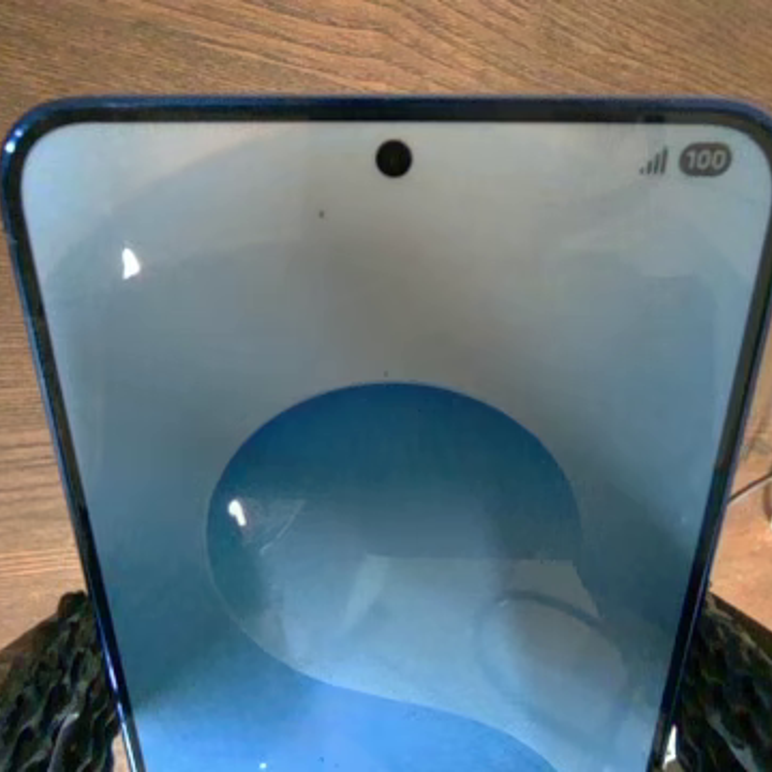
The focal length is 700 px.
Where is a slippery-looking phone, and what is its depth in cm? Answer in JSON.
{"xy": [397, 307], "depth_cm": 7.0}
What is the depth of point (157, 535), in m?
0.082
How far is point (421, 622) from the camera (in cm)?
8.6
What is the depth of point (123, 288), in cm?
7.0
